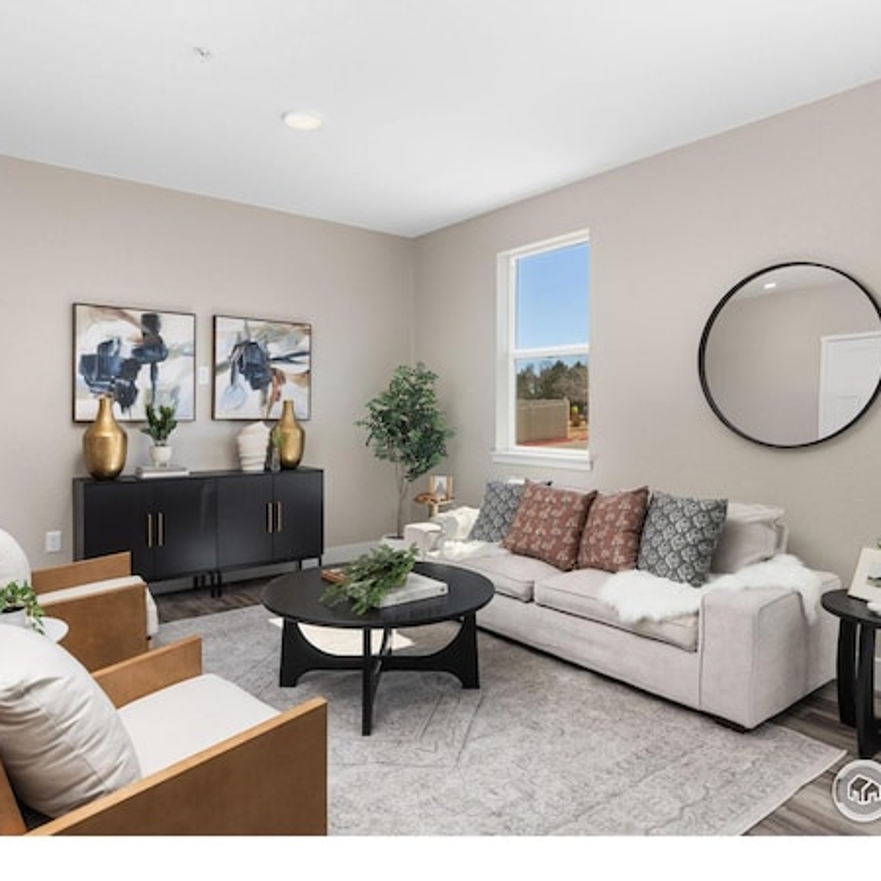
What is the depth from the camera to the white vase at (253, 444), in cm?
473.8
